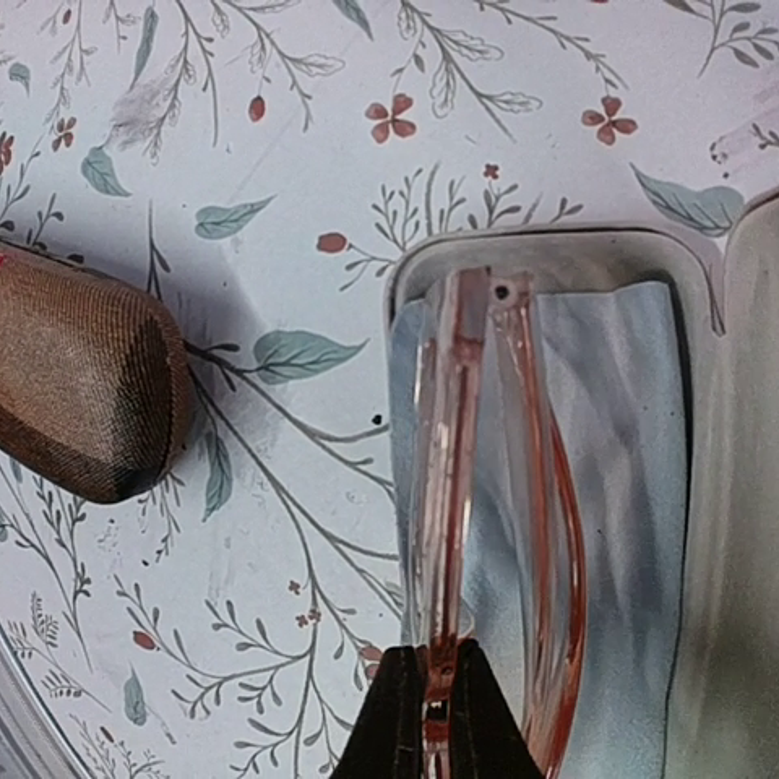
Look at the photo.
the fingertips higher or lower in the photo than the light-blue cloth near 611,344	lower
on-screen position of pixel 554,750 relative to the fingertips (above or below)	below
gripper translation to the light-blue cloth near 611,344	3.6cm right, 4.8cm up and 4.0cm forward
